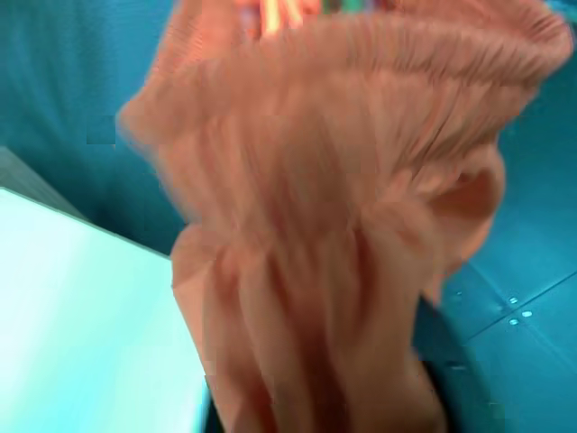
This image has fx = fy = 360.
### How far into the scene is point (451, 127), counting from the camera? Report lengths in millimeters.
about 83 millimeters

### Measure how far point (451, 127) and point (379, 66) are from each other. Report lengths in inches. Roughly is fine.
about 1 inch

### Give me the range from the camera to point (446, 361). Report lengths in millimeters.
about 62 millimeters

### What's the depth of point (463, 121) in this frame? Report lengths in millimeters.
about 84 millimeters

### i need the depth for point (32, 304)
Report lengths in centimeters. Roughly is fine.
about 31 centimeters

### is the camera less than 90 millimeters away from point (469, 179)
no

